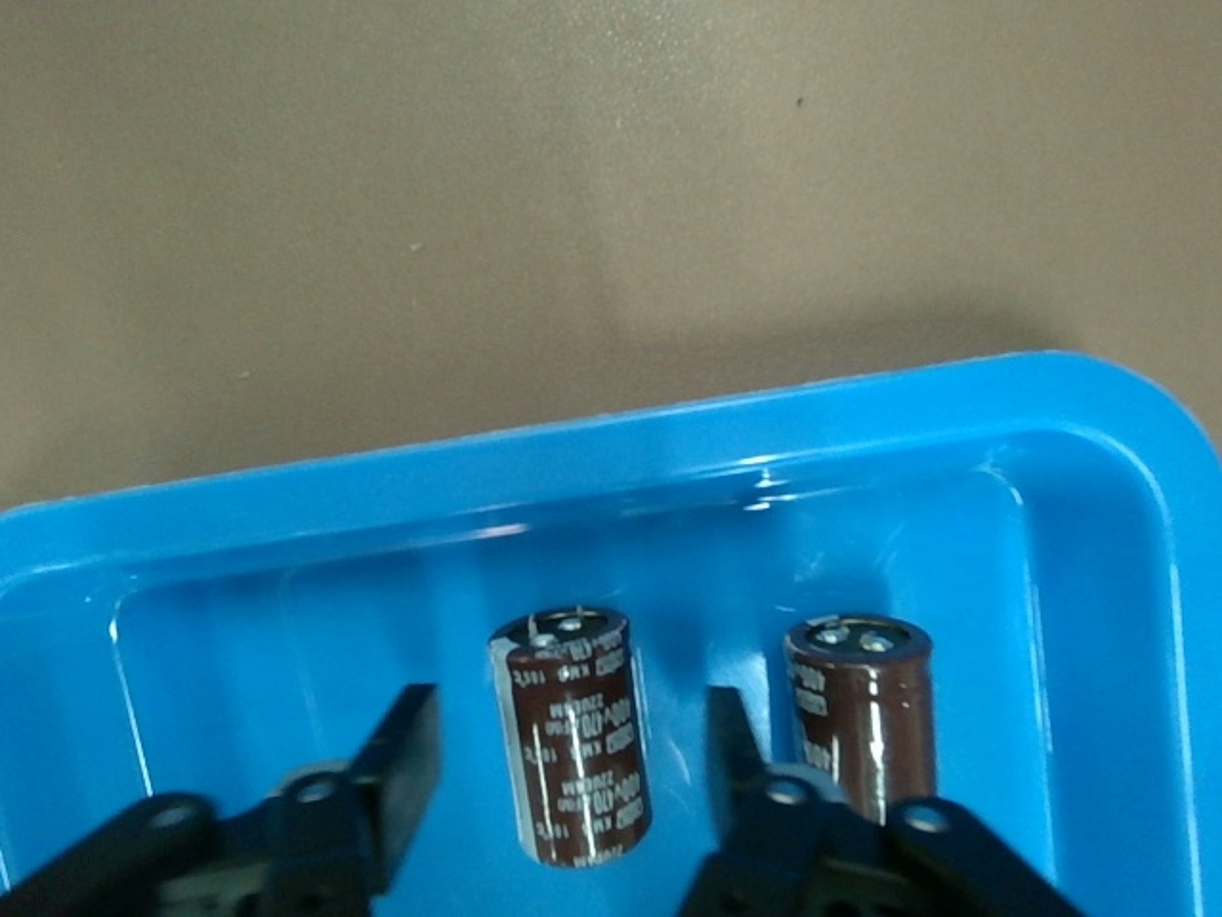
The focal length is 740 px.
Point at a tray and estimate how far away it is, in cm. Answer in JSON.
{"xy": [631, 430], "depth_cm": 13.7}
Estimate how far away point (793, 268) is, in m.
0.164
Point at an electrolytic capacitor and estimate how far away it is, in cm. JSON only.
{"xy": [573, 736], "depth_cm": 14.5}
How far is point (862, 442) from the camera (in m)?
0.136
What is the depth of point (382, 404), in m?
0.170
